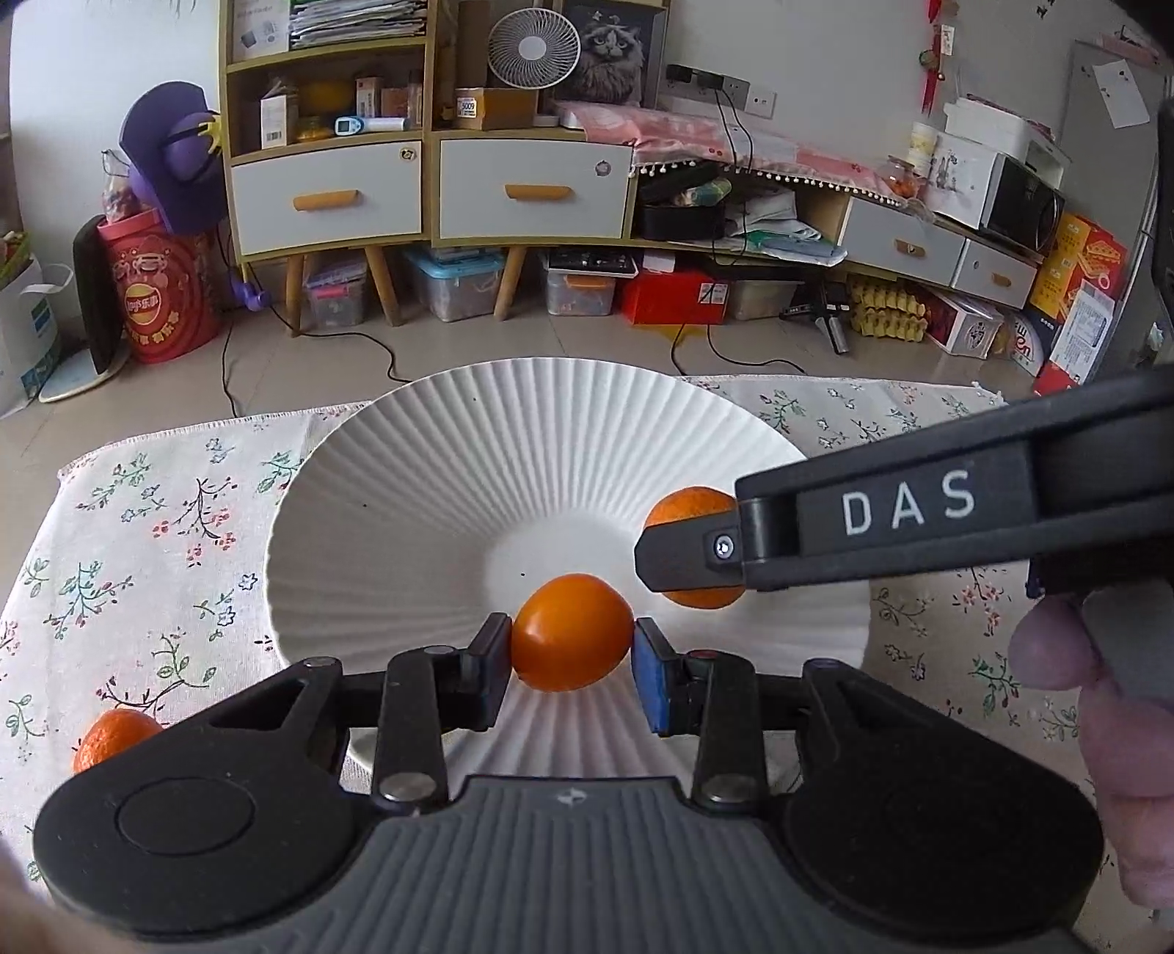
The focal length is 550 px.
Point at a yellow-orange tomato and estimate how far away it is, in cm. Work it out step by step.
Position in the image: (572, 630)
Opposite edges: (530, 685), (609, 586)
Span in pixels = √((609 − 530)² + (685 − 586)²) = 127 px
Real span ≈ 3.4 cm
Depth = focal length × real span / span in pixels = 550 × 3.4 / 127 = 14.7 cm
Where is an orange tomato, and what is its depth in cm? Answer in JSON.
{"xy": [132, 726], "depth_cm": 11.7}
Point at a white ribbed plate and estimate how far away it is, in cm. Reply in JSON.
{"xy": [483, 481], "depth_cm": 22.7}
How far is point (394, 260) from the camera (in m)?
1.004
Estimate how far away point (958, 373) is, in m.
1.273
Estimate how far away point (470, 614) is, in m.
0.188
